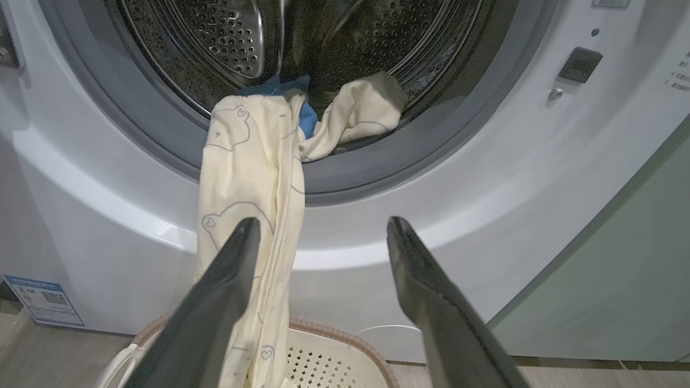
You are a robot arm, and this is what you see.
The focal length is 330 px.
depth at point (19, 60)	20 cm.
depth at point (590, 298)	40 cm.
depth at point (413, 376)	53 cm.
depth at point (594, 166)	26 cm.
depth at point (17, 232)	29 cm.
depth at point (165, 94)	29 cm.
